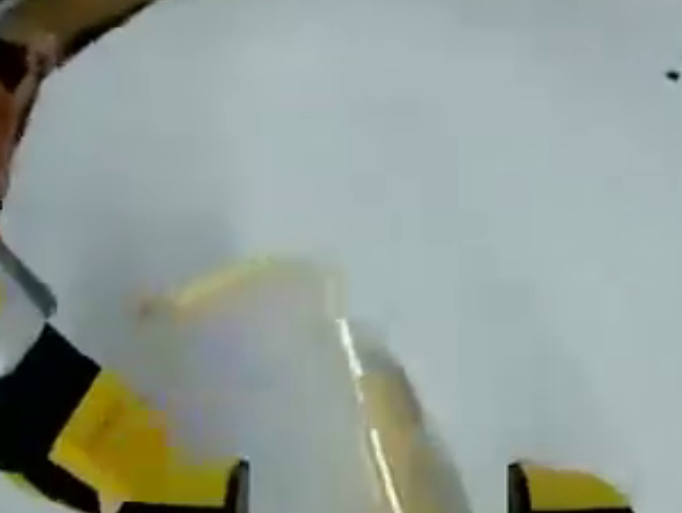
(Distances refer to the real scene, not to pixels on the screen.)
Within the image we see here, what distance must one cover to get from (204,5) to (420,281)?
1.497 ft

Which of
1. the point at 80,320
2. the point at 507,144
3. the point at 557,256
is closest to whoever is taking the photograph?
the point at 557,256

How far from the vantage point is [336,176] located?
0.943 feet

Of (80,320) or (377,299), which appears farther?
(80,320)

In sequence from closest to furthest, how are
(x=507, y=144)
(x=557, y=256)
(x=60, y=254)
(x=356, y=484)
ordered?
1. (x=356, y=484)
2. (x=557, y=256)
3. (x=507, y=144)
4. (x=60, y=254)

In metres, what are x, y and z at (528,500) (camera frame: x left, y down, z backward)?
(-0.038, 0.051, -0.086)

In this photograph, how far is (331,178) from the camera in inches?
11.32

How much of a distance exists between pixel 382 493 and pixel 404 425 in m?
0.032

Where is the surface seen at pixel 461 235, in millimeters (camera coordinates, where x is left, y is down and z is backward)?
(-62, -10, -241)

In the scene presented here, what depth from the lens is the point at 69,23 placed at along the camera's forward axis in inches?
66.65

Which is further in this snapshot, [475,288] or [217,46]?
[217,46]

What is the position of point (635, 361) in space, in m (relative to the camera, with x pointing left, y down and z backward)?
(-0.129, 0.047, -0.181)

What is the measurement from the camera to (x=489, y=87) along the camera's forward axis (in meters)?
0.288

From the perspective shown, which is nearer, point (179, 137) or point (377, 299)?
point (377, 299)

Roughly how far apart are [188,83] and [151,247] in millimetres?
182

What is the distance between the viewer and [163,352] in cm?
26.2

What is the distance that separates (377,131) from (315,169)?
46mm

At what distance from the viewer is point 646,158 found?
22.7 cm

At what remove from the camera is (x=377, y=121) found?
0.301m

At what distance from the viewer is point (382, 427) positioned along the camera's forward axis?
205 millimetres

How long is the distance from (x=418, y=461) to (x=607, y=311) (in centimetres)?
11.0

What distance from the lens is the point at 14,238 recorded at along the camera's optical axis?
387mm

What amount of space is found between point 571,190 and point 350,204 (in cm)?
12.3
